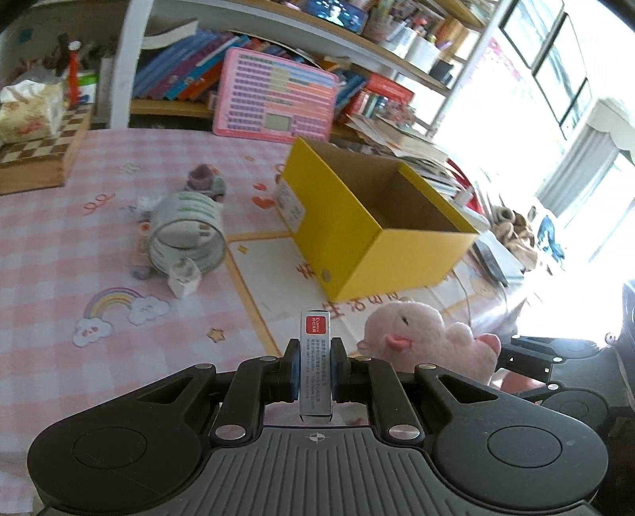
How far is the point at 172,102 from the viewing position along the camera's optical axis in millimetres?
554

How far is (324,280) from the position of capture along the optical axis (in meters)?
0.371

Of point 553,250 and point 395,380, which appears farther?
point 553,250

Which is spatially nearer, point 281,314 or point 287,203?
point 281,314

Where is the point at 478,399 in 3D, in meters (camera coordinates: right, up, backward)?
(0.046, -0.036, -0.072)

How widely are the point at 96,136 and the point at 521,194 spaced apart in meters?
2.774

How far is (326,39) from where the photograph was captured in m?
0.712

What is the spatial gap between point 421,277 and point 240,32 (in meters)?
0.671

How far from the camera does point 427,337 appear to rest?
18.3cm

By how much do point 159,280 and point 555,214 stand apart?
423.6 centimetres

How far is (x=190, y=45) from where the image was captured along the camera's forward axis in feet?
1.559

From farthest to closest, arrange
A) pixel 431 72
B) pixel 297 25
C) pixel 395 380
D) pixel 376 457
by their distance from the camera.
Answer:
pixel 431 72 > pixel 297 25 > pixel 395 380 > pixel 376 457

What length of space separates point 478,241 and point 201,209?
68.6 cm

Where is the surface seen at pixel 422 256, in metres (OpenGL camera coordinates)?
(0.138, 0.025, -0.376)

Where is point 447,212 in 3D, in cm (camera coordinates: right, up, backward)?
(21.9, 10.6, -46.5)

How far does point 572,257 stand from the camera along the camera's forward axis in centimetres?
262.9

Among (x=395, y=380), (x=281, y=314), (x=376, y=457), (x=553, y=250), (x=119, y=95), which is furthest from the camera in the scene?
(x=553, y=250)

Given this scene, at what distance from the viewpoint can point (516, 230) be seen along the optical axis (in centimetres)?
167.4

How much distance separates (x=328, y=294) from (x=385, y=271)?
0.250ft

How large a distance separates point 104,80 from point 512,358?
81.6 centimetres

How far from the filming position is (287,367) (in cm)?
10.5

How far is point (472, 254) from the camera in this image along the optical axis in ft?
2.182

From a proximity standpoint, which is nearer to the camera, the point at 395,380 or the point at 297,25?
the point at 395,380
